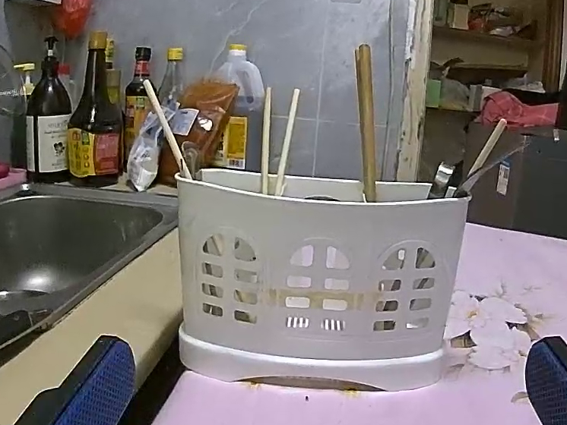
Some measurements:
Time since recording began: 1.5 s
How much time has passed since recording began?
1.5 s
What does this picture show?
A white plastic holder with chopsticks and other utensils stands on a pink floral surface beside a metal sink, with bottles along the wall behind.
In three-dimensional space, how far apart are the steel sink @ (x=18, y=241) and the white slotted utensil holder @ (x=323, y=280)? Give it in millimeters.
613 mm
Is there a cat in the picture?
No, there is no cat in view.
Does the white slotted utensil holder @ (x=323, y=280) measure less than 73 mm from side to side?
no
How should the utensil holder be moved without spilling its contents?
Keep it upright and lift gently.
